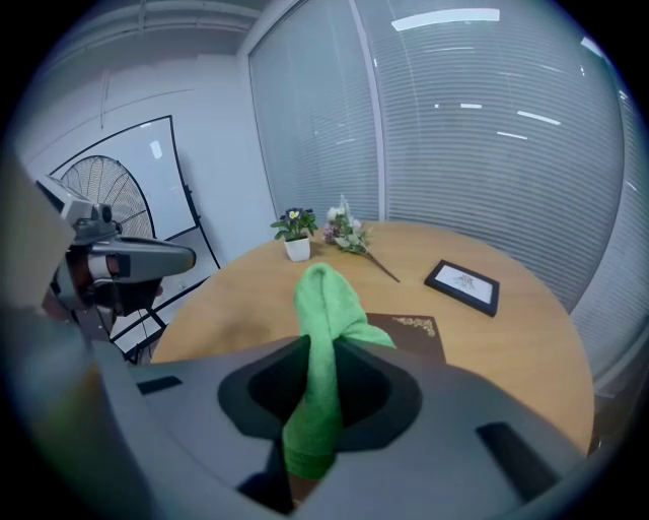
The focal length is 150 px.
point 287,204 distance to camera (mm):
1222
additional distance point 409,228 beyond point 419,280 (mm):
275
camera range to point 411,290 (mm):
277
